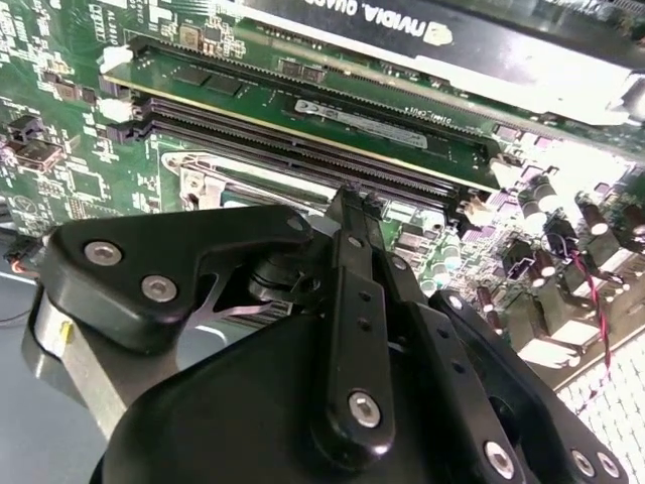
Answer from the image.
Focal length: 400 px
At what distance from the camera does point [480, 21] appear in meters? 0.068
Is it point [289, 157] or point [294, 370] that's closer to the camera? point [294, 370]
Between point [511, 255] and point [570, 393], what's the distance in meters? 0.073
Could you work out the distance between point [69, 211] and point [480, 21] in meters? 0.223
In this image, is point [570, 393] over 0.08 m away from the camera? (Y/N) Y
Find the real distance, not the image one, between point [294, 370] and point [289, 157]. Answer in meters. 0.112
